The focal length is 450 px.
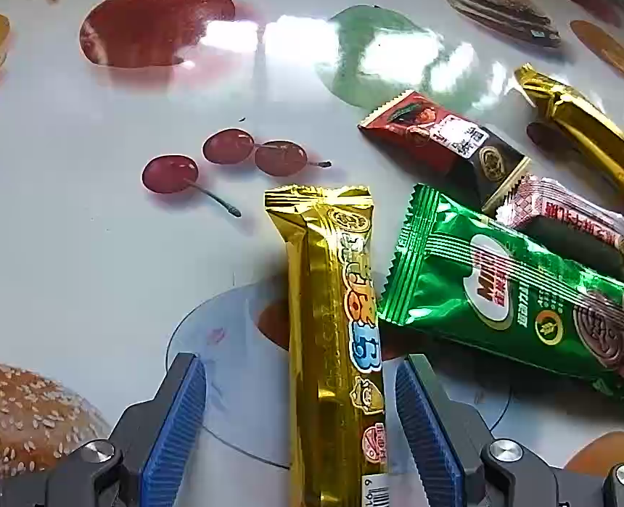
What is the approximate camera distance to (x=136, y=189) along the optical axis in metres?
0.15

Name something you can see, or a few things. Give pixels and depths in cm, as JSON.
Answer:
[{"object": "table", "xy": [46, 215], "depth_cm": 14.0}, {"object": "long gold bar", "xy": [337, 404], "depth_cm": 10.4}]

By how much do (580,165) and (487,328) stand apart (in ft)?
0.39

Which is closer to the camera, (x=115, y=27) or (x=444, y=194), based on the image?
(x=444, y=194)

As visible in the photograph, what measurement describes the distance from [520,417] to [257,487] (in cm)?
8.8

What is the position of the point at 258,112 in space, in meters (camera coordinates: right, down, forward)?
(-0.021, -0.057, 0.175)

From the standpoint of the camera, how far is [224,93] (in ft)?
0.58

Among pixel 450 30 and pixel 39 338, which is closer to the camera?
pixel 39 338

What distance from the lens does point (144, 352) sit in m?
0.12

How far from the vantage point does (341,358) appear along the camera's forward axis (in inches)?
4.31

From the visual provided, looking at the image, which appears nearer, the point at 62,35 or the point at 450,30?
the point at 62,35

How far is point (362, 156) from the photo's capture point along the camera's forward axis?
0.17 meters

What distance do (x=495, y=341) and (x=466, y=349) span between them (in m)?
0.01

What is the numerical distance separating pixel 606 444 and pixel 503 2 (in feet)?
0.94

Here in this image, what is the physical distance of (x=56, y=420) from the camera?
0.363 feet

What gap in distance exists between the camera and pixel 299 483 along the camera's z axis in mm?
101

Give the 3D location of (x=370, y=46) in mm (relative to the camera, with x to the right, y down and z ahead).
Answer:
(30, -104, 207)

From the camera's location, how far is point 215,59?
18.8cm
